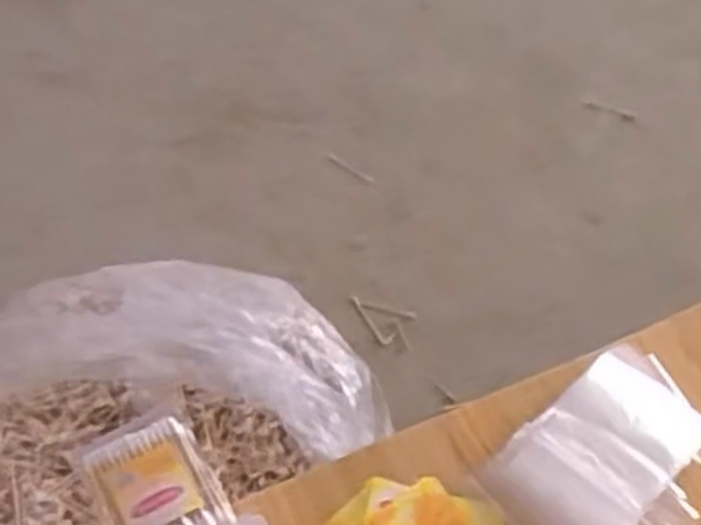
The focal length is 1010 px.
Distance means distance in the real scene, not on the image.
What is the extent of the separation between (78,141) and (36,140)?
5.7 centimetres

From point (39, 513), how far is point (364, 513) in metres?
0.452

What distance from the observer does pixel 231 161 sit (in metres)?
1.300

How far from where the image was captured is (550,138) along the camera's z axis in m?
1.379

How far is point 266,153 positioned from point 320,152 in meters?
0.070

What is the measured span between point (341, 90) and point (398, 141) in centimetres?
10.6

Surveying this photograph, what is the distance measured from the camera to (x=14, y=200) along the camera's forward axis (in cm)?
128.0

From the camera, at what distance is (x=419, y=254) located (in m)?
1.191

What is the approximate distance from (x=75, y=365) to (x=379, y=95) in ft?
2.130

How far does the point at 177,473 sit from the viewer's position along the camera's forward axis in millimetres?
519

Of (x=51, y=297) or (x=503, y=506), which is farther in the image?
(x=51, y=297)

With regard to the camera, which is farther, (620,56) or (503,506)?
(620,56)

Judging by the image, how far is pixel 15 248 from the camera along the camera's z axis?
1.250 m

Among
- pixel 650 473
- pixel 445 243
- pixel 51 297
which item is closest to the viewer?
pixel 650 473

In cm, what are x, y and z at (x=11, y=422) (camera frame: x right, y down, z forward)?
(-31.3, 14.7, 92.5)

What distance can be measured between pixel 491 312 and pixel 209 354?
39.5 cm

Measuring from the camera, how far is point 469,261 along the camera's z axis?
1200 millimetres

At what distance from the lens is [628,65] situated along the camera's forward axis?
1487 mm

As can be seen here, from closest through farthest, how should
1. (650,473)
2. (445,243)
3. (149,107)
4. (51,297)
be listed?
(650,473), (51,297), (445,243), (149,107)

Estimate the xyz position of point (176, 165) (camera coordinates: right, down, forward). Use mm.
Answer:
(-224, -124, 1300)

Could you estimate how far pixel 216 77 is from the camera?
55.85 inches

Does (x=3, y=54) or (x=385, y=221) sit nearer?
(x=385, y=221)

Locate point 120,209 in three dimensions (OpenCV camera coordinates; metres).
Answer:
(-0.292, -0.068, 1.283)
